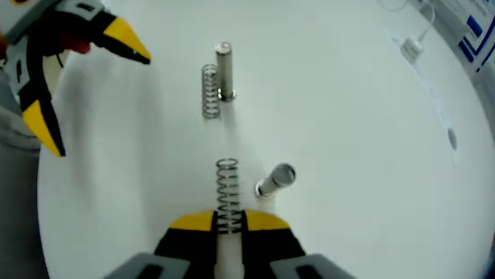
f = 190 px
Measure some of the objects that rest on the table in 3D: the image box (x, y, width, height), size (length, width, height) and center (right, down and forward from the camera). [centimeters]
1. silver metal pin: [254, 163, 42, 34], [1.3, 1.1, 5.8], [1.4, 2.8, 11.5] cm
2. silver metal pin: [215, 42, 21, 59], [1.3, 1.2, 5.8], [-1.7, -4.9, 14.3] cm

